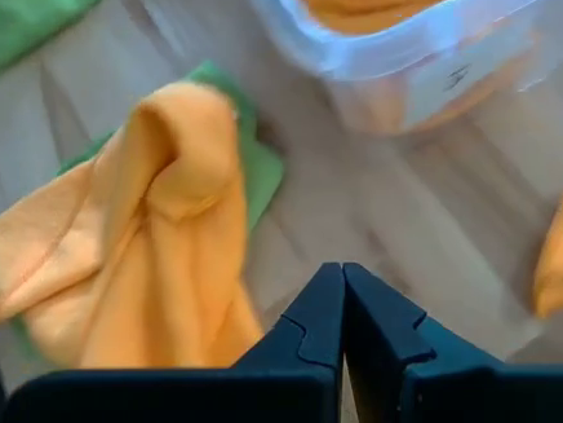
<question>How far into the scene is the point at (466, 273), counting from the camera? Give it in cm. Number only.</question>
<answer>24.8</answer>
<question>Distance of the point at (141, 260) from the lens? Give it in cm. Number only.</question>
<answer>25.2</answer>
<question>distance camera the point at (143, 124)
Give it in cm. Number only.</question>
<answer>22.0</answer>
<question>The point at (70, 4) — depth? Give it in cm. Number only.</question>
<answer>38.1</answer>
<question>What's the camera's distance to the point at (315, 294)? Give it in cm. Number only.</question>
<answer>8.5</answer>
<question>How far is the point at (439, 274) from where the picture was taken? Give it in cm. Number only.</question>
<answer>25.2</answer>
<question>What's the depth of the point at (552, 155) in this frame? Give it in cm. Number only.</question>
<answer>25.4</answer>
